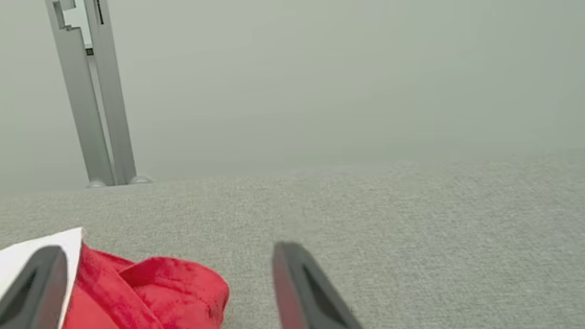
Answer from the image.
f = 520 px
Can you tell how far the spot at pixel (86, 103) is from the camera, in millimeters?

701 millimeters

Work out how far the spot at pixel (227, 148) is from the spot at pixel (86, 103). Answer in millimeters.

213 millimeters

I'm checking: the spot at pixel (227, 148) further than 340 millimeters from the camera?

Yes

